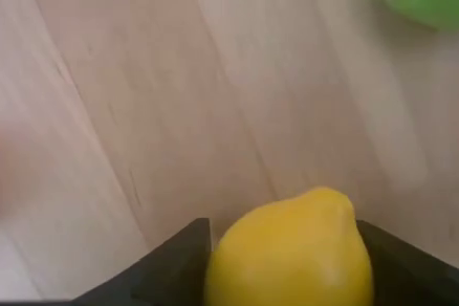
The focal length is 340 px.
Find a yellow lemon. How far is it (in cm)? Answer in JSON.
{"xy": [290, 282], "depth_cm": 7.2}
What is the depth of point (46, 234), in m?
0.117
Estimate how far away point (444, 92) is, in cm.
9.6
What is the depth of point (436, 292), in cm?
6.4
